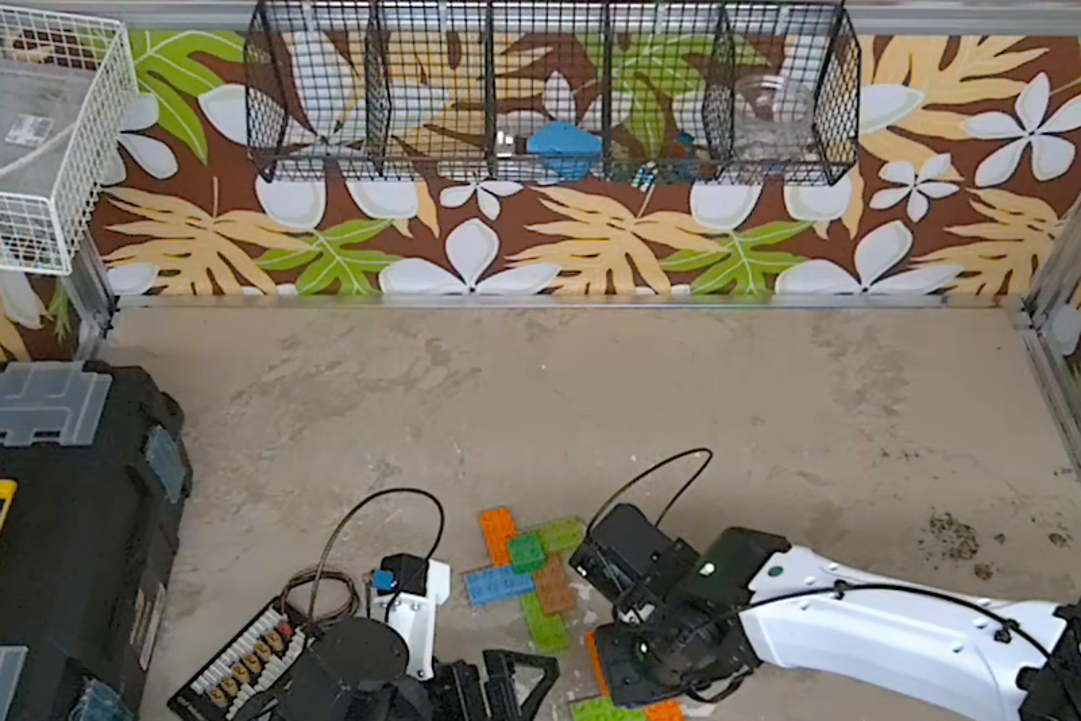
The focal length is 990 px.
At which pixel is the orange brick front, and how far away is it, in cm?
(498, 525), 101.1 cm
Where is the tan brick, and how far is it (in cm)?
(555, 600), 95.5 cm
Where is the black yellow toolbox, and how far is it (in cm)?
(16, 590), 79.3 cm
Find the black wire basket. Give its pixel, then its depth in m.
(693, 73), 0.993 m
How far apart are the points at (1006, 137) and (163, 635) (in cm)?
102.4
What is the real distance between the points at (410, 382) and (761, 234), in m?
0.46
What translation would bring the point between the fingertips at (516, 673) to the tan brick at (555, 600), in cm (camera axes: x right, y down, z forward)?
3.7, -2.7, 15.7
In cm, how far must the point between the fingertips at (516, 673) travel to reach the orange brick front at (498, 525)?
23.3
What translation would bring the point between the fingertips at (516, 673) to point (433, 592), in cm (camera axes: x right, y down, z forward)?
-6.1, -7.6, -5.7
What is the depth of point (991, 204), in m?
1.17
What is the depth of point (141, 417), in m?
0.93
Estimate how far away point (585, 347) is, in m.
1.20
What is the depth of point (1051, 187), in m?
1.13
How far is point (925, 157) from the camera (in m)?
1.11
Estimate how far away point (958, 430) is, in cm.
112.4
